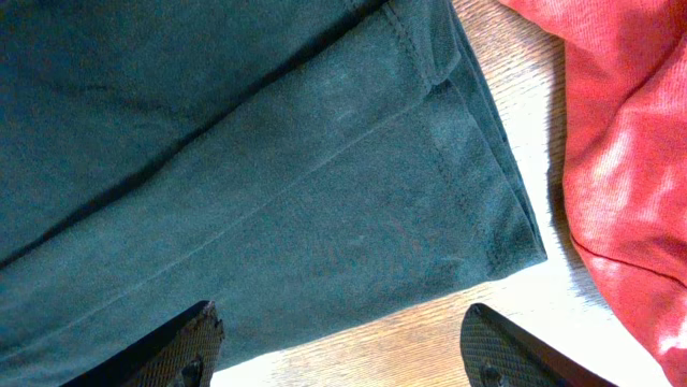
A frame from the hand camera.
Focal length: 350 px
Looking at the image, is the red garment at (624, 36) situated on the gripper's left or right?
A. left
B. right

B

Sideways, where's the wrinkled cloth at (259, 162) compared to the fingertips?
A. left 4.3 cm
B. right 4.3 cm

A

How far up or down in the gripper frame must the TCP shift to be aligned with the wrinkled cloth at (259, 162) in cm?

up 1.0 cm

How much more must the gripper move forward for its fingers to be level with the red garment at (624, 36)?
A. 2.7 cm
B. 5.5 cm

B

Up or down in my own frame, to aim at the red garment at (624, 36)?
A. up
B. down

A

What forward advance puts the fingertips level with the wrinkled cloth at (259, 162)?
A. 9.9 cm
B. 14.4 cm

A

